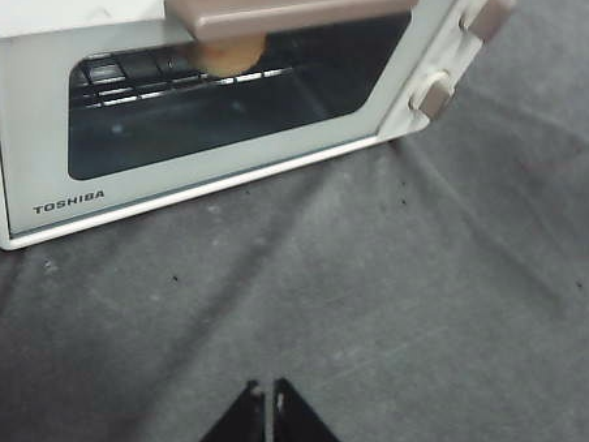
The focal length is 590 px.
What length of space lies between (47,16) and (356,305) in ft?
0.911

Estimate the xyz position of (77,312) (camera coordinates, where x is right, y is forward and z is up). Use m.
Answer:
(-0.134, 0.359, -0.056)

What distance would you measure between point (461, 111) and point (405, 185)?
14.4 centimetres

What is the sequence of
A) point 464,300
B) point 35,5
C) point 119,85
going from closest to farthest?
point 35,5
point 119,85
point 464,300

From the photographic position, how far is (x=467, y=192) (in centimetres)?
54.4

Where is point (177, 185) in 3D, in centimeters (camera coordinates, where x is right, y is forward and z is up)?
(-7.8, 39.4, 2.4)

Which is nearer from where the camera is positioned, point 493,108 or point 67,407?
point 67,407

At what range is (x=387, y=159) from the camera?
53.7cm

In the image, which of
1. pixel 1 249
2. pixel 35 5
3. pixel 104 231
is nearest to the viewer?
pixel 35 5

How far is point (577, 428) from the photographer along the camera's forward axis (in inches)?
16.68

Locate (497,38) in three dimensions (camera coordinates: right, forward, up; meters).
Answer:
(0.240, 0.730, 0.216)

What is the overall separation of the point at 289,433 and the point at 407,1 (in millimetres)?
285

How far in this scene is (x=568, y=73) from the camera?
2.406 feet

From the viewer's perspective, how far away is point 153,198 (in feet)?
1.276

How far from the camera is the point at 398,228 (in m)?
0.489

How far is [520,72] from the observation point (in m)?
0.700

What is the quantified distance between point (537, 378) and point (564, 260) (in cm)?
13.4

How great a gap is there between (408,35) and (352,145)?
10.9 centimetres

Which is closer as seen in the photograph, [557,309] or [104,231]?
[104,231]

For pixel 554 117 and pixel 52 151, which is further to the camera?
pixel 554 117

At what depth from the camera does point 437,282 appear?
46.6cm

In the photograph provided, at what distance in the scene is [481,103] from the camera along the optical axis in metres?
0.638

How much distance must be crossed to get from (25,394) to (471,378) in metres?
0.293
